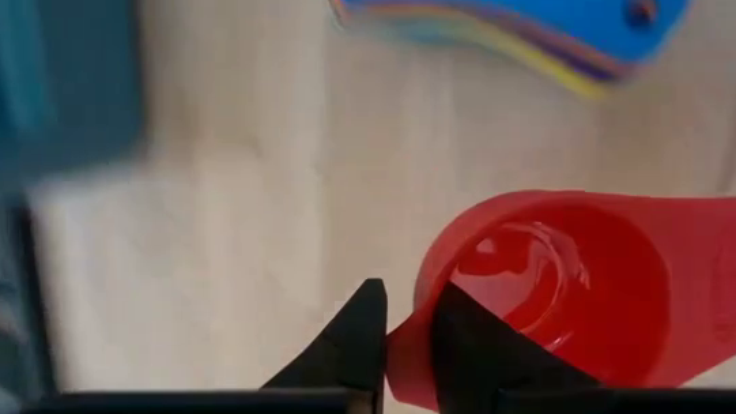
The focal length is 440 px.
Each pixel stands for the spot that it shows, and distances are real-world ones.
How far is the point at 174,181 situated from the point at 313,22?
151 millimetres

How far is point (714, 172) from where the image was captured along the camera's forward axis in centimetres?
17.6

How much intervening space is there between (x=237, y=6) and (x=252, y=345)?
0.720 feet

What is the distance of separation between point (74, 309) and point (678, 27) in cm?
47.8

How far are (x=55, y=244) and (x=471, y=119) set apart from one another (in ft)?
1.24

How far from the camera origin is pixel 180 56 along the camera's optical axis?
0.28 m

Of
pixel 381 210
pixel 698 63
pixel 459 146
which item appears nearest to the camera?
pixel 698 63

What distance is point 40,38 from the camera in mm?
231

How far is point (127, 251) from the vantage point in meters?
0.35

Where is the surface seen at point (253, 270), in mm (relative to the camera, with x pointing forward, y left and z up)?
(294, 76, -43)

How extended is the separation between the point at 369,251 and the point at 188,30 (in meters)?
0.18

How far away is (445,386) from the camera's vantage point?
3.43 inches

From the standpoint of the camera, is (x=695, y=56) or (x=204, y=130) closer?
(x=695, y=56)

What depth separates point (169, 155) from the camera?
30.7 centimetres

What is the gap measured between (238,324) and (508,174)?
8.31 inches

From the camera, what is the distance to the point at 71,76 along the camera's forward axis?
0.25 metres

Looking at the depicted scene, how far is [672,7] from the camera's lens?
0.17 m

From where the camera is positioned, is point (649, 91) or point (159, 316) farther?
point (159, 316)

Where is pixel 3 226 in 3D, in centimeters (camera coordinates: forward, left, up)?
(39.0, 32.5, -1.8)

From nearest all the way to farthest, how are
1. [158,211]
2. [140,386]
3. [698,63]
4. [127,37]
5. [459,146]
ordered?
[698,63], [459,146], [127,37], [158,211], [140,386]

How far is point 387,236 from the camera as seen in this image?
0.805ft

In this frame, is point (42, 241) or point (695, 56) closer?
point (695, 56)

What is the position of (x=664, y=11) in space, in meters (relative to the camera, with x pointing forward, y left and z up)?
(0.173, -0.117, 0.077)
